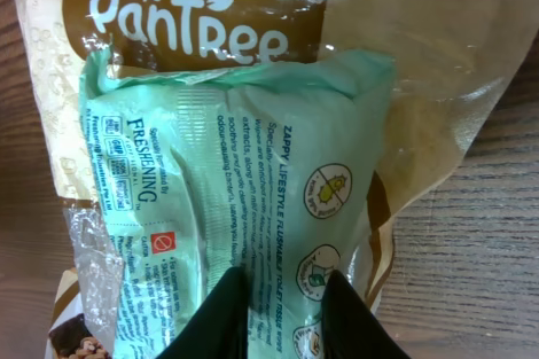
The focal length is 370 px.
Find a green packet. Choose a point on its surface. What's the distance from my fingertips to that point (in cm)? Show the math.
Where the fingertips would meet: pixel (294, 287), depth ~ 9.5 cm
Green packet: pixel (235, 150), depth ~ 8.1 cm
Forward = object depth - fingertip depth = 8.1 - 9.5 = -1.4 cm
Right of the fingertips ~ -1.3 cm
Down from the fingertips ~ -3.5 cm
Straight-line distance = sqrt(forward**2 + right**2 + down**2) = sqrt((-1.4)**2 + (-1.3)**2 + (-3.5)**2) = 4.0 cm
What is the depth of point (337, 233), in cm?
8.6
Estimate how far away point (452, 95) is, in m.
0.093
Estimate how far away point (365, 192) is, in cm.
8.9
